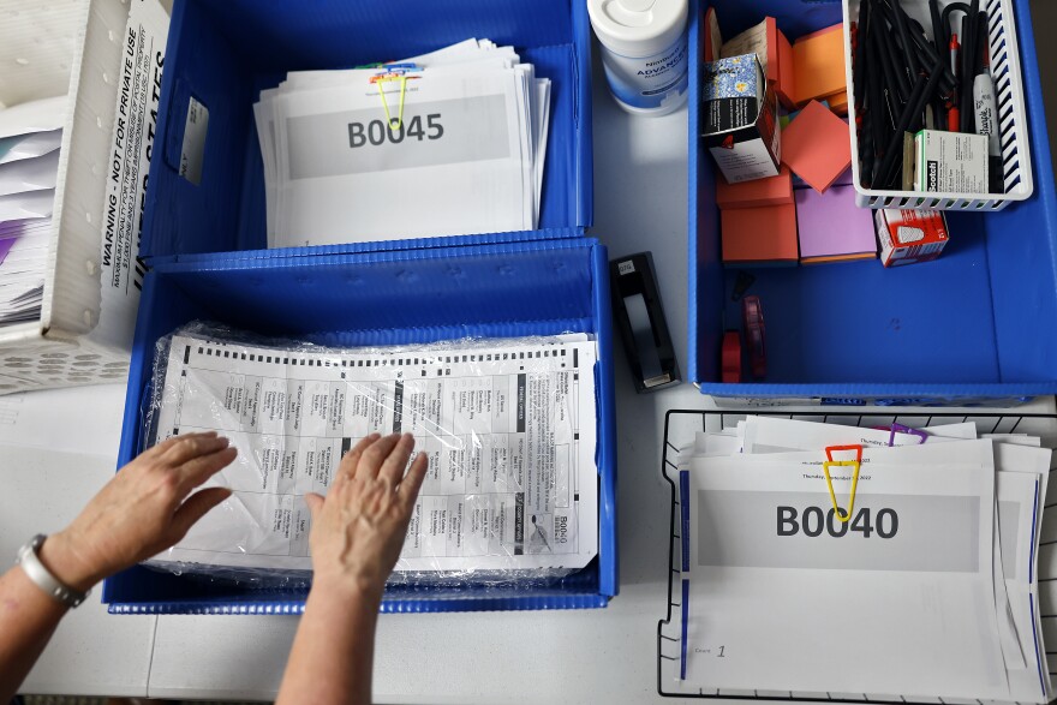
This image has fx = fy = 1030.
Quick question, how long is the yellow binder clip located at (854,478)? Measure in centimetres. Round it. 7 centimetres
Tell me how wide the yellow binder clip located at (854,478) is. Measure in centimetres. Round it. 3 centimetres
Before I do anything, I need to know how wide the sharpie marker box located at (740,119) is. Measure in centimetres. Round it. 7 centimetres
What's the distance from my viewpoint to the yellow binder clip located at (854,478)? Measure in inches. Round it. 36 inches
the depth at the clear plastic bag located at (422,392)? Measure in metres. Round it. 0.97 metres
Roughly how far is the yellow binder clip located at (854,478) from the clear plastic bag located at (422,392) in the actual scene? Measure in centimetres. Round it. 40 centimetres
